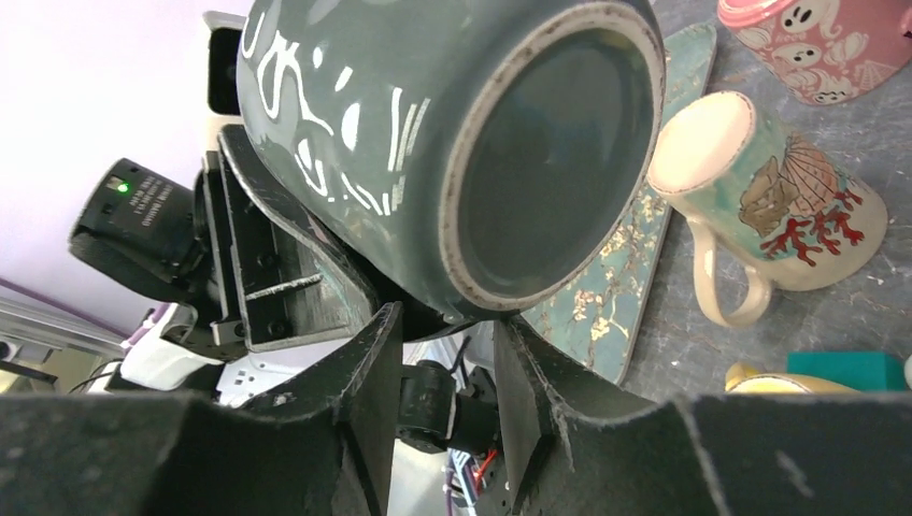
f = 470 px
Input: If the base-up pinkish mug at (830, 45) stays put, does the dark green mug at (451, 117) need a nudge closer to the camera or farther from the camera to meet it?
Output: farther
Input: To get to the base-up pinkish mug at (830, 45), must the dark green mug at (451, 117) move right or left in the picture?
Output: right
